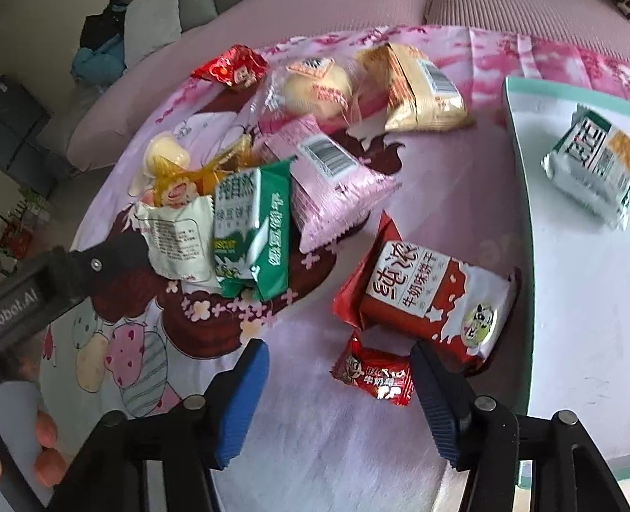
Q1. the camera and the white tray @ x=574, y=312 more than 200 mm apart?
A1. Nope.

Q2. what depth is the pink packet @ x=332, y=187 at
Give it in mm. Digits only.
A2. 157

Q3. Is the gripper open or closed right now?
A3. The gripper is open.

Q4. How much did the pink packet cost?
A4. Can't tell from the photo.

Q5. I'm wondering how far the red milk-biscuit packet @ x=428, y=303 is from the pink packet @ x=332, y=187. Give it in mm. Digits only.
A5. 79

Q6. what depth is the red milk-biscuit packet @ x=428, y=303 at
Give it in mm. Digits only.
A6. 118

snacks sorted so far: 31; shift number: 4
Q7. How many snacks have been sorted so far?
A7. So far, 31 snacks have been sorted.

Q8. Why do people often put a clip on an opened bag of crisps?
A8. A clip keeps air and moisture out so the crisps stay crunchy.

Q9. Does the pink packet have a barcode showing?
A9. Yes, it does.

